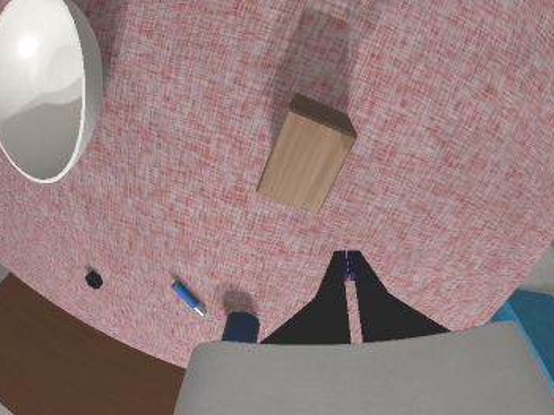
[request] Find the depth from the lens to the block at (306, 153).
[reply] Roughly 13.4 cm.
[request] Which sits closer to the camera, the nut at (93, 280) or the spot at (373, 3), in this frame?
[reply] The spot at (373, 3).
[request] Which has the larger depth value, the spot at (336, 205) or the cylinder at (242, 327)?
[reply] The cylinder at (242, 327).
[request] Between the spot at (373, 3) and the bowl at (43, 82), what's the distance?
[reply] Roughly 27.2 cm.
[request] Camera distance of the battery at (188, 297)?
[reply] Roughly 26.8 cm.
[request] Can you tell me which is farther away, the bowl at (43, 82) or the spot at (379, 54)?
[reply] The bowl at (43, 82).
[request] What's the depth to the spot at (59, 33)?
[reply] Roughly 15.9 cm.
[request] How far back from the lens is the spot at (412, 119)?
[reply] Roughly 16.7 cm.
